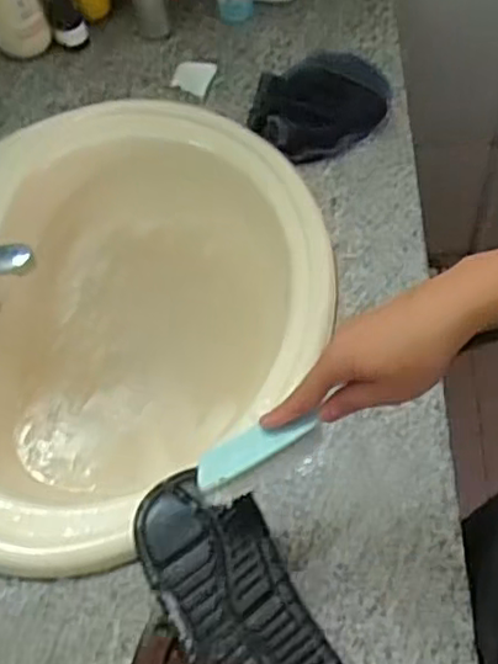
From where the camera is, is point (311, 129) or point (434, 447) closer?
point (434, 447)

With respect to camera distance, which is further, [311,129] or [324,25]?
[324,25]

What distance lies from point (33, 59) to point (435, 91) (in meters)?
0.61

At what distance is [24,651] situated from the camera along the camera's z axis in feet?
1.95

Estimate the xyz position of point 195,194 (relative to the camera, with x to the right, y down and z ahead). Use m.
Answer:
(-0.058, -0.154, 0.860)

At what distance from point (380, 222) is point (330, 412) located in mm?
328

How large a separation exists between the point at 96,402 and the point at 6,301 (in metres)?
0.14

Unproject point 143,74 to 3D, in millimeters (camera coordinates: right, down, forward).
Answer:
(-121, -300, 907)

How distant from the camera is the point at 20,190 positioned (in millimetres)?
875

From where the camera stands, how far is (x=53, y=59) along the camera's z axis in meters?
0.95

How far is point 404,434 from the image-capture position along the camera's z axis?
646 mm

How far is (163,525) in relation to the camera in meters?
0.58

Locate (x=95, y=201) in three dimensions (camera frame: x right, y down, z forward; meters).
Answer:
(-0.172, -0.148, 0.885)

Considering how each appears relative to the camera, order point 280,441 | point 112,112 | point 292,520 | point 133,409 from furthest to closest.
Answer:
point 112,112, point 133,409, point 292,520, point 280,441

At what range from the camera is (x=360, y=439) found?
2.128 ft

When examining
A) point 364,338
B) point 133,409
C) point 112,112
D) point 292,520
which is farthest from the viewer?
point 112,112

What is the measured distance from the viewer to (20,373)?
2.602 feet

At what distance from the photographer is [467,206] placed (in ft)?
4.40

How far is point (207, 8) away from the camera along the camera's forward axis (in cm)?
96.5

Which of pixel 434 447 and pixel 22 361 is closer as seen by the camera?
pixel 434 447

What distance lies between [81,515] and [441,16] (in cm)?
85.2

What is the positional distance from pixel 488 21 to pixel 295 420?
0.85 metres

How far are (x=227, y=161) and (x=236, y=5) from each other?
0.830ft
